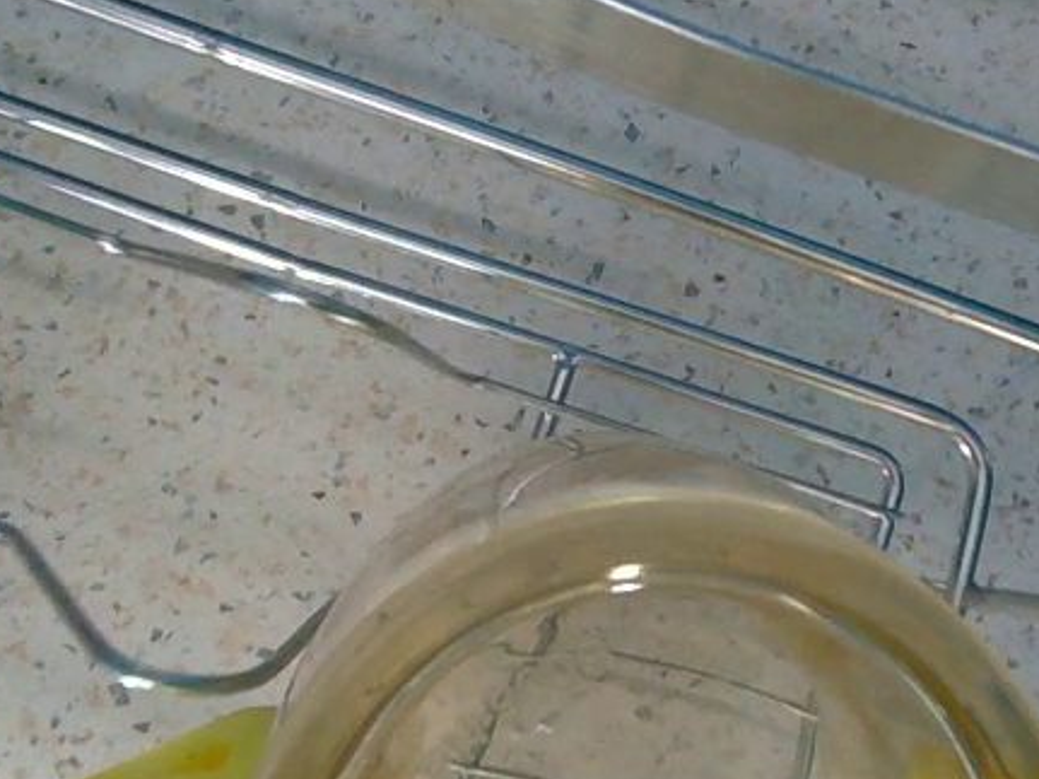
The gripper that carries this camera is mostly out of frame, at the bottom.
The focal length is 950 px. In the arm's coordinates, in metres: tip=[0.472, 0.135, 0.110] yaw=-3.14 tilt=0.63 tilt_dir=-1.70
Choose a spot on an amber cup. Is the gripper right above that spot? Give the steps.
Amber cup: at (649, 727)
Where the gripper would land: (594, 677)
Gap right in the image ~ 0.011 m
Gap up in the image ~ -0.009 m
Image right, in the arm's axes = (cos(yaw), sin(yaw)) = (cos(-3.14), sin(-3.14)) = (-1.000, -0.002)
Image up, in the arm's axes = (-sin(yaw), cos(yaw)) = (0.002, -1.000)
Move = gap right * image right + gap up * image up = 0.011 * (-1.000, -0.002) + (-0.009) * (0.002, -1.000) = (-0.011, 0.009) m
Target = tip + move = (0.472, 0.135) + (-0.011, 0.009) = (0.461, 0.144) m
Distance to move = sqrt((-0.011)**2 + 0.009**2) = 0.014 m
Lined up (within 0.02 m)? 0.014 < 0.02, so yes
